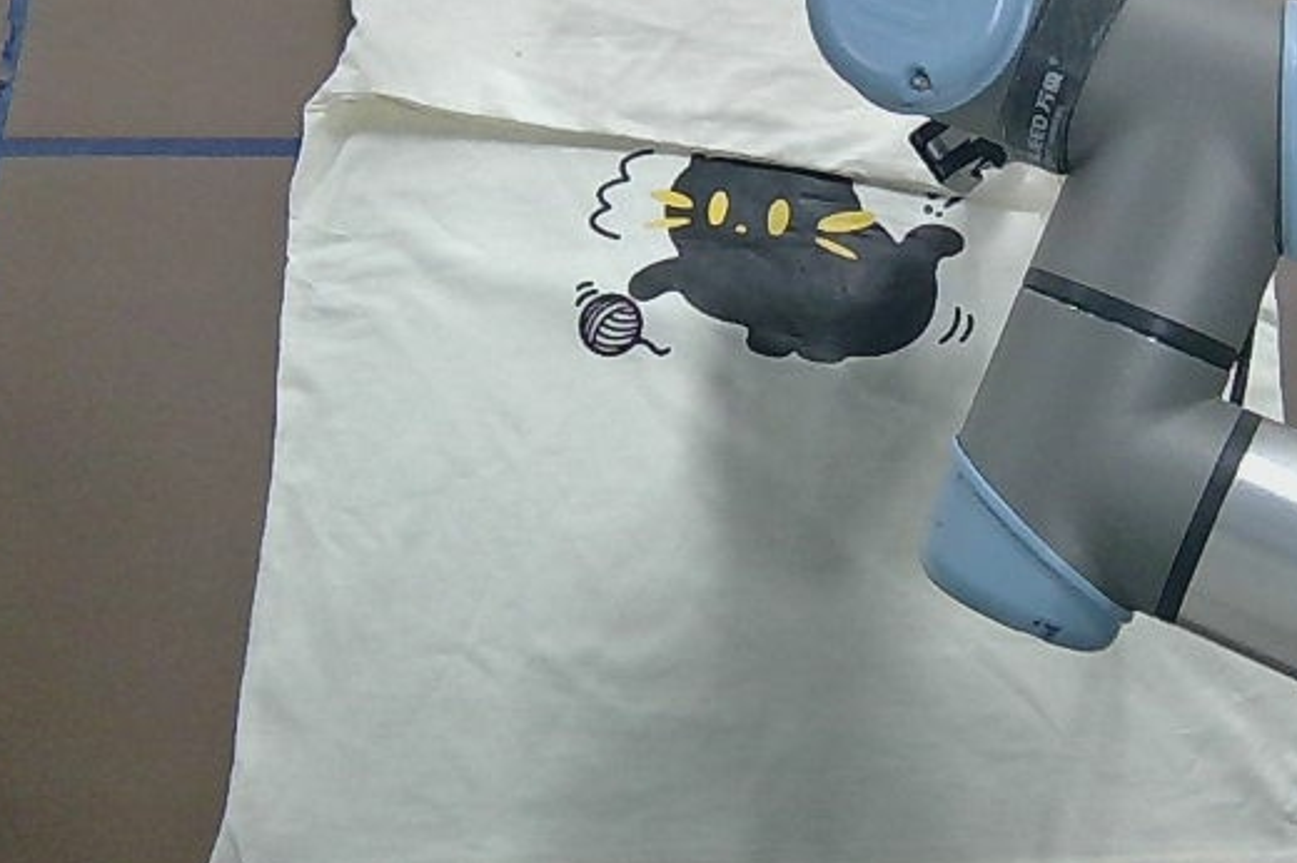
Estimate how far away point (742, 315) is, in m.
0.858
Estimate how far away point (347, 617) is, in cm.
80.8
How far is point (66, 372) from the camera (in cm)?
85.3
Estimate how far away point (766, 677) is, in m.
0.798
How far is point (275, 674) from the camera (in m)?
0.793
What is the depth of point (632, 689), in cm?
79.8
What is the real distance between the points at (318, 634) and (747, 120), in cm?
32.8
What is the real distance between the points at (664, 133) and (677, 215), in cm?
4.7
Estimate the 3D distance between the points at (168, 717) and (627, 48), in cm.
39.7
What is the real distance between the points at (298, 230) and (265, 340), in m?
0.059
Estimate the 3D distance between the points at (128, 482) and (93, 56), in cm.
23.7
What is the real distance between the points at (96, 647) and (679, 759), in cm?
27.4
